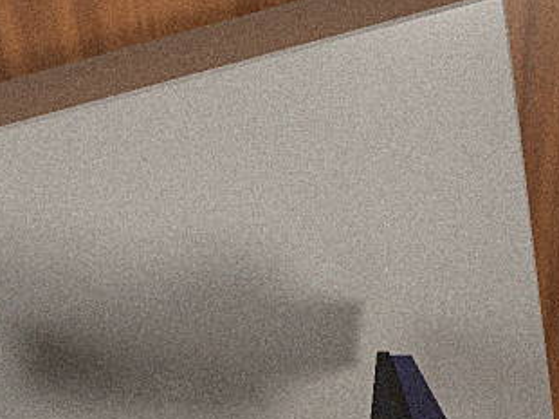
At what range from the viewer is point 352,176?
0.137m

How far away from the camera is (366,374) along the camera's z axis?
15.9 centimetres

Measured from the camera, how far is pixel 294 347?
0.154 metres

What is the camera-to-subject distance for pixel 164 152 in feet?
0.432

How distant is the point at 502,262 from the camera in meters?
0.149

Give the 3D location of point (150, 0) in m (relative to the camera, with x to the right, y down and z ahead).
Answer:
(-0.030, -0.048, 0.159)

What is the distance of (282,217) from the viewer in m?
0.140

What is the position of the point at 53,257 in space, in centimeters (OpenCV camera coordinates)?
(-4.5, 0.9, 13.9)

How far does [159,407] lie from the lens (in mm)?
158

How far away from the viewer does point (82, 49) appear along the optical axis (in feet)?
0.534
